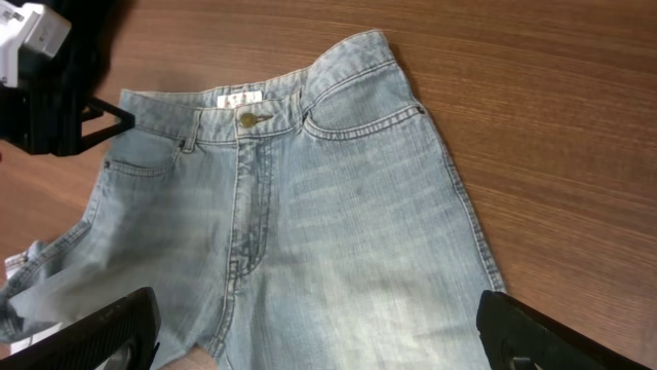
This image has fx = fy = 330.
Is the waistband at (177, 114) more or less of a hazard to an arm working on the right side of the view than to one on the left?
less
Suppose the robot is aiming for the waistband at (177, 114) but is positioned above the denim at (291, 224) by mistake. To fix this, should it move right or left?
left
